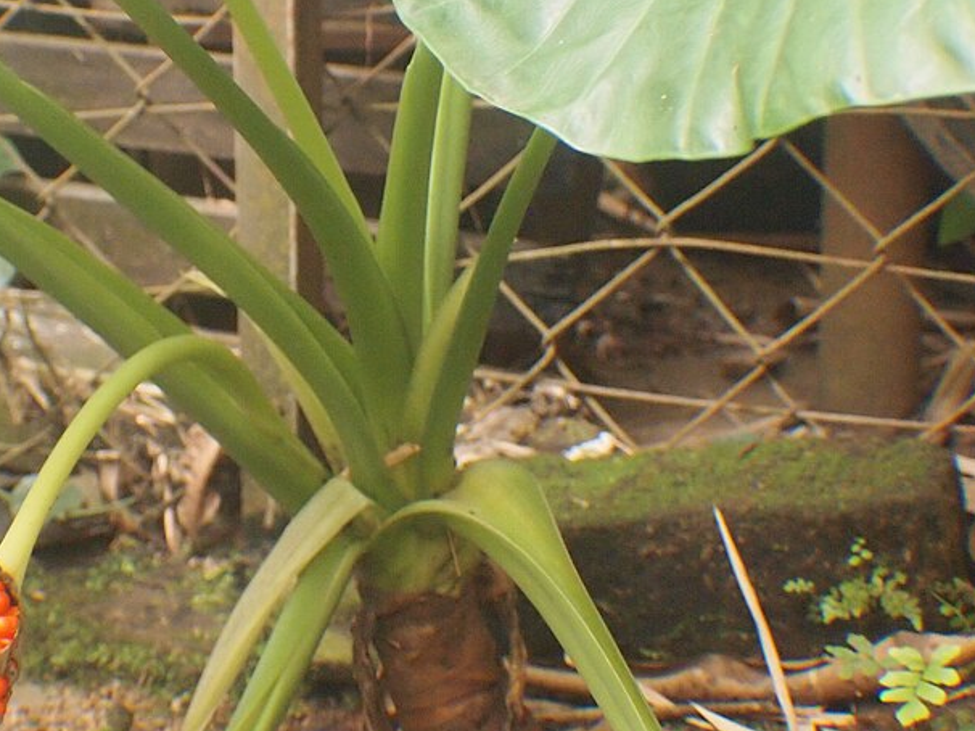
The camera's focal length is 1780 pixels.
[request] ok so the green stem @ (44,268) and the rock @ (769,527), which one is further away from the camera in this shot
[reply] rock
[request] Is the wooden post @ (876,298)'s width under 6 in? Answer yes or no.
[reply] yes
[request] which one is more distant the wooden post @ (876,298) or the tree trunk
[reply] wooden post
